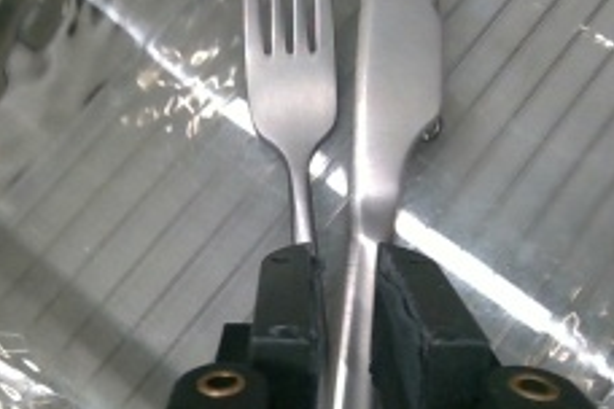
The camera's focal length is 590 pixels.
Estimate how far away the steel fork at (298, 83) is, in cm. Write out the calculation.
Physical span ≈ 2.4 cm
Edge pixels: (246, 86), (335, 82)
Span in the image = √((335 - 246)² + (86 - 82)²) = 89 px
Depth = focal length × physical span / span in the image = 590 × 2.4 / 89 = 15.9 cm
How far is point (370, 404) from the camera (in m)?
0.12
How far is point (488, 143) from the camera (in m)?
0.15
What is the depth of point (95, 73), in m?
0.16
